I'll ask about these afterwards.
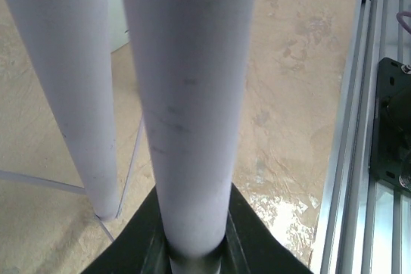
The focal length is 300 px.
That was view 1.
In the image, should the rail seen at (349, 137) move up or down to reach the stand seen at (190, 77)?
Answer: up
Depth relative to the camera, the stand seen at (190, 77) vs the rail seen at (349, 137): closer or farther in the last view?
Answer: closer
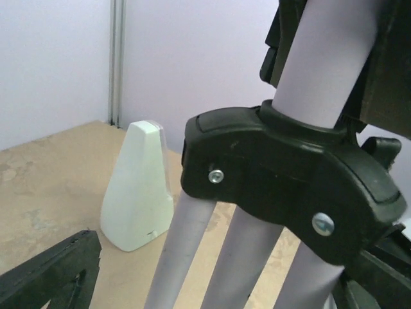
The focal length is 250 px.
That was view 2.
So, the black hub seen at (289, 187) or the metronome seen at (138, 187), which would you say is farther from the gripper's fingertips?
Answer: the metronome
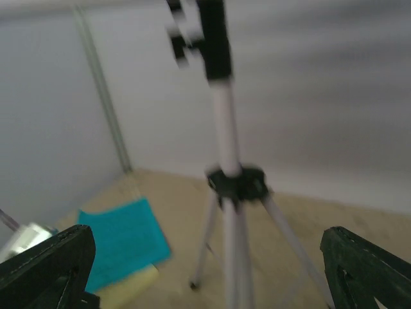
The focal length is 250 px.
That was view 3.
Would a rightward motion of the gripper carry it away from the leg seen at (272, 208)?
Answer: no
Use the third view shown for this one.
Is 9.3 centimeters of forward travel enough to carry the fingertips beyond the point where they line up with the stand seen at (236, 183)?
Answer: no
